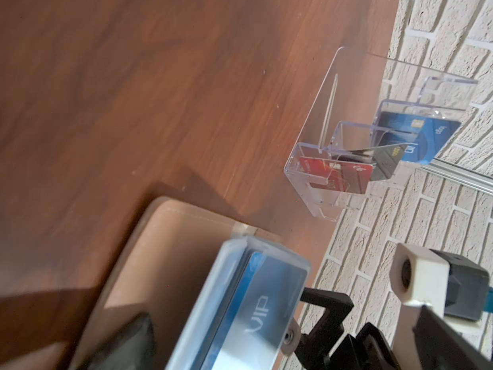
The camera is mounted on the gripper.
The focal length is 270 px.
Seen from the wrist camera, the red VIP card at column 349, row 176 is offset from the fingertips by 5.2 centimetres to the right.
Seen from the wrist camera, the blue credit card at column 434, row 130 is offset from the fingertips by 11.0 centimetres to the right.
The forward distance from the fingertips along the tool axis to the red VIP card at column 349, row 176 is 12.7 centimetres.
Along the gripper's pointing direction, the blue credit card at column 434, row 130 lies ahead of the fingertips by 12.5 centimetres.
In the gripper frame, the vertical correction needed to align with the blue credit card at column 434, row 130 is 2.2 centimetres up.
